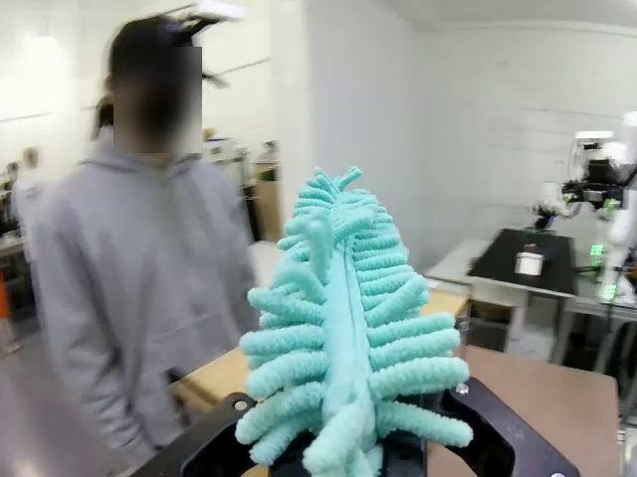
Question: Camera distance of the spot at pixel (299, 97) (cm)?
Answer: 188.9

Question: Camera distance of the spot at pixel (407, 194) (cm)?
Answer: 314.8

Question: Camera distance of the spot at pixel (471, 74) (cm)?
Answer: 299.7

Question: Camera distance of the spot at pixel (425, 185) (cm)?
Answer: 353.1

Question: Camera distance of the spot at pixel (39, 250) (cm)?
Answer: 47.3

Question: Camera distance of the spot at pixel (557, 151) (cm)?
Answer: 272.4

